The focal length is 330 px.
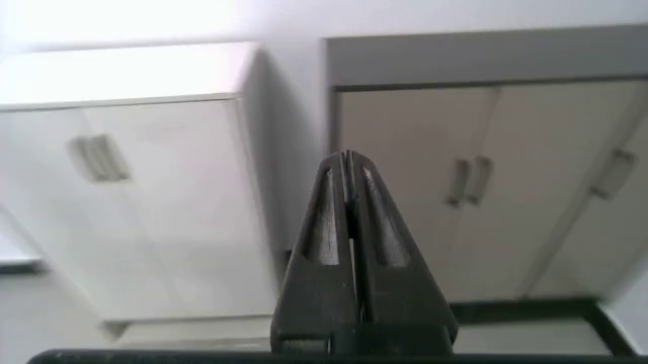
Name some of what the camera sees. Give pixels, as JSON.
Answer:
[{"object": "white cabinet", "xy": [133, 173]}]

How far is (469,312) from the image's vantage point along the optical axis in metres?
1.06
